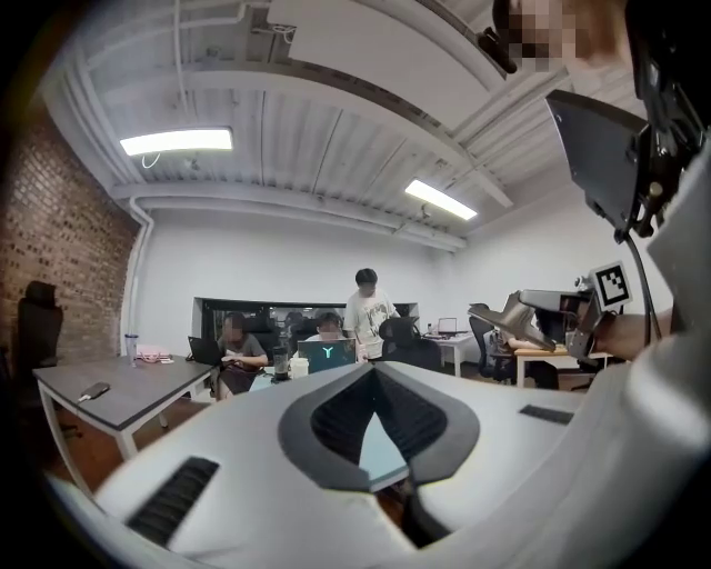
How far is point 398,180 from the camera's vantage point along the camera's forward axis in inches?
79.94

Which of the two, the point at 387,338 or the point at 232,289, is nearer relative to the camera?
the point at 387,338

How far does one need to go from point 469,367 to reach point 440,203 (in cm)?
273.2

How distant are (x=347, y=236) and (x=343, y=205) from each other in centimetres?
71.8

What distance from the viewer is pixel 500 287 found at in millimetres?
2311

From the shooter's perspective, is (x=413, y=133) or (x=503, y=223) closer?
(x=413, y=133)

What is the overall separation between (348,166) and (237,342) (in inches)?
88.98

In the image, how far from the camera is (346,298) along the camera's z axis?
2481mm

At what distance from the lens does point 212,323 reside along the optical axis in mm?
1806

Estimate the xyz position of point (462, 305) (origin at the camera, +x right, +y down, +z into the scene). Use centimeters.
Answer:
(193.7, 42.8, 288.1)

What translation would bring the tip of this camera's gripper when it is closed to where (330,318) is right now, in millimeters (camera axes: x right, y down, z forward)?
(-260, 250, 1271)

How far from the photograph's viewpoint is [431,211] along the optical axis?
265.0 cm

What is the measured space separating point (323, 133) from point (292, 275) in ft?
5.651

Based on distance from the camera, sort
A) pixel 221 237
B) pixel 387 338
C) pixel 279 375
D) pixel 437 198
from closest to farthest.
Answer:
1. pixel 279 375
2. pixel 387 338
3. pixel 437 198
4. pixel 221 237

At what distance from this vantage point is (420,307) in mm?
3125

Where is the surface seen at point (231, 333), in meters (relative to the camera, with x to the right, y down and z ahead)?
(-1.186, 0.475, 1.287)

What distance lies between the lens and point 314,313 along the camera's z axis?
2.309 m

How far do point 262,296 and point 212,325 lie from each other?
86.5cm

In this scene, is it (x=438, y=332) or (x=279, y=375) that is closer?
(x=279, y=375)

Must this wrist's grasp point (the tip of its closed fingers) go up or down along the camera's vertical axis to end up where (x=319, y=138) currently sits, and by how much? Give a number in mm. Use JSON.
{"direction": "up", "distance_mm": 1536}

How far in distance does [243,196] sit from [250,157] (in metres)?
0.500

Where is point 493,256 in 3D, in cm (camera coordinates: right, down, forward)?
(229.8, -45.6, 243.1)

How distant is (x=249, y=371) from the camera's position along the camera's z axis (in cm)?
126.4

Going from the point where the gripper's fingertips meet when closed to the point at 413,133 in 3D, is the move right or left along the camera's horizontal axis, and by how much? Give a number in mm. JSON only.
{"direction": "right", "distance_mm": 450}

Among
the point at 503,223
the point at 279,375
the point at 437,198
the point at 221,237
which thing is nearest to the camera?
the point at 279,375

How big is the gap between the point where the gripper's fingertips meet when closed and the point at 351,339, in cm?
93.3

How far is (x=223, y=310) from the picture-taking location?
1.841 metres
